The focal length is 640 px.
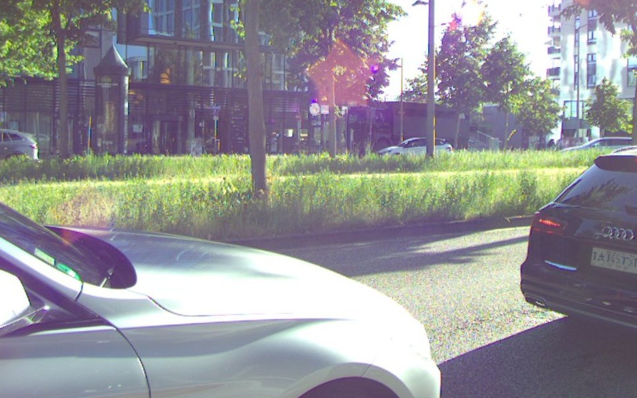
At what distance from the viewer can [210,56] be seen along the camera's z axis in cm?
5377

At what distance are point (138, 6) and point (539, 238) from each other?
59.3ft

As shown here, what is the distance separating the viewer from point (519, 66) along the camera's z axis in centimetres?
2912

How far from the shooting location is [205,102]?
4806cm

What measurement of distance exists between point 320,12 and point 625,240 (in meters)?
18.5

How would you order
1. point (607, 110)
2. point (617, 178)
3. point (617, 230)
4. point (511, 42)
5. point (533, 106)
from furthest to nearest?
point (607, 110), point (533, 106), point (511, 42), point (617, 178), point (617, 230)

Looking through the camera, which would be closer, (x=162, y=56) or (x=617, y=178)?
(x=617, y=178)

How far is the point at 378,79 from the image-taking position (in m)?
39.2

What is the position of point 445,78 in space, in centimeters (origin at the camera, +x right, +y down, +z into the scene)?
(846, -789, 4415)

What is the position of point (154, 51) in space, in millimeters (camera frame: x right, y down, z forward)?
(-14564, -12440, 54812)

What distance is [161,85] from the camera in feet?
150

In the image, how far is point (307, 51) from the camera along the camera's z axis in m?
23.0

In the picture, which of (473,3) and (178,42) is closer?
(473,3)

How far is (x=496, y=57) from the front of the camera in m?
29.7

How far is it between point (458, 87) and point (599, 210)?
40.4 metres

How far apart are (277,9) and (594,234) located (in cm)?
1789

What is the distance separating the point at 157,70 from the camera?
5597 centimetres

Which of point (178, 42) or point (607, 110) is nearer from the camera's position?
point (178, 42)

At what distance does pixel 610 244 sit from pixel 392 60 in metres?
34.7

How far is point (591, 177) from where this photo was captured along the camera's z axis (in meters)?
4.94

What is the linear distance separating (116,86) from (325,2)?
11.8m

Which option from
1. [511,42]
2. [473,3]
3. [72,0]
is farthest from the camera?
[473,3]

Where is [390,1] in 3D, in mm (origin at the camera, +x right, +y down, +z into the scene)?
(2513, -6765, 22805)
